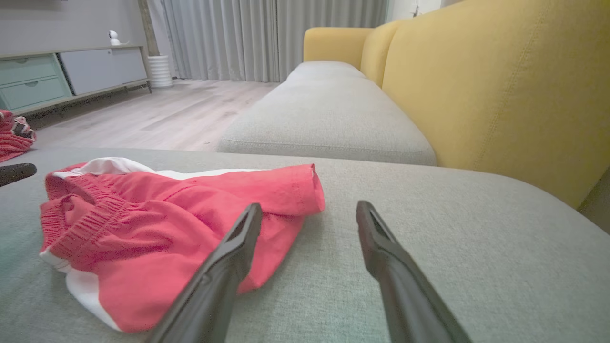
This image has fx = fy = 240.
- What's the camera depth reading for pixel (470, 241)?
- ~8.9 inches
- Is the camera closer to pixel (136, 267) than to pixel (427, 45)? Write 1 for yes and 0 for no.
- 1
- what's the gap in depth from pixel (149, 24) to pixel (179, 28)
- ~20.9 inches
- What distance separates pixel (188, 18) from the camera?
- ~123.8 inches
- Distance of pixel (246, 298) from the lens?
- ~6.6 inches
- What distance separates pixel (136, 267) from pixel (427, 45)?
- ~38.0 inches
